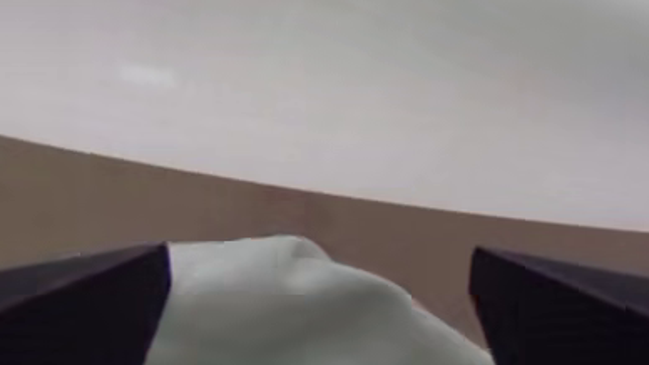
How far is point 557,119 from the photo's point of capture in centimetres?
36.4

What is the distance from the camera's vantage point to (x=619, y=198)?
390mm

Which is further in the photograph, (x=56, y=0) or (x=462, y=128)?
(x=462, y=128)

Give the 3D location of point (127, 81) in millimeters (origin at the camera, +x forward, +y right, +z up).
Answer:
(285, -102, 51)

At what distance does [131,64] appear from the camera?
0.280 m

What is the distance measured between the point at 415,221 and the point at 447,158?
6.1 centimetres

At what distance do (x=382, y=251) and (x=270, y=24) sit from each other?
0.128m

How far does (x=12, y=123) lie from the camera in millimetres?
258

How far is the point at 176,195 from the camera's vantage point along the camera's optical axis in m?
0.262

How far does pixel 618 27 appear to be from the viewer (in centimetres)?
31.4

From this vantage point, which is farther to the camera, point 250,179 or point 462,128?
point 462,128

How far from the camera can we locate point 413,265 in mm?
291

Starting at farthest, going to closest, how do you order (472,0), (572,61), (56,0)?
(572,61) > (472,0) > (56,0)

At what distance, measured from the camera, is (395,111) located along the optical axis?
32.9 centimetres

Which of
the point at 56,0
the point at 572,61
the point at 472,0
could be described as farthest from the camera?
the point at 572,61

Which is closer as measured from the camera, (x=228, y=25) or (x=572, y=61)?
(x=228, y=25)

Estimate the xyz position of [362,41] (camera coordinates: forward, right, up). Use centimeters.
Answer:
(29.7, 2.0, 7.4)

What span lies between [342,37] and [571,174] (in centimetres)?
20.2

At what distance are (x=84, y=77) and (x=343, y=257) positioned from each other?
0.526ft

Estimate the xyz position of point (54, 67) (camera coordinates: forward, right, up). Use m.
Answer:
(0.270, -0.139, 0.056)

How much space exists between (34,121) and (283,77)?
13.2cm

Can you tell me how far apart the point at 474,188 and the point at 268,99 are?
13.5cm

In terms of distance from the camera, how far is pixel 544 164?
378 mm
